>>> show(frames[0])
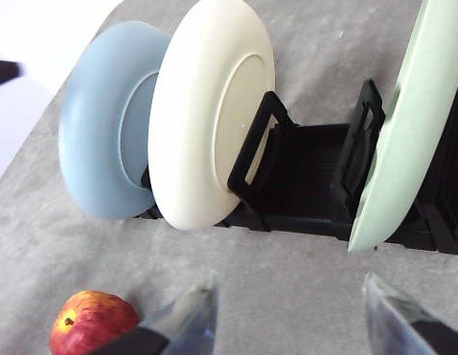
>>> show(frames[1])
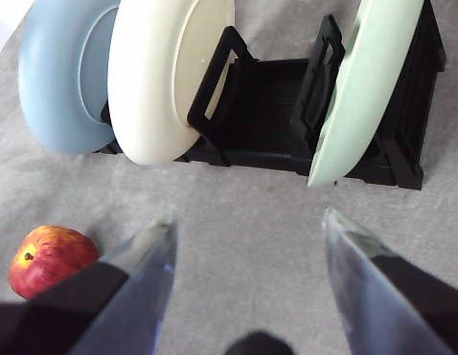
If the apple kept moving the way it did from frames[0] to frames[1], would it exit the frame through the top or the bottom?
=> the top
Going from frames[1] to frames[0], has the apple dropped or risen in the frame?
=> dropped
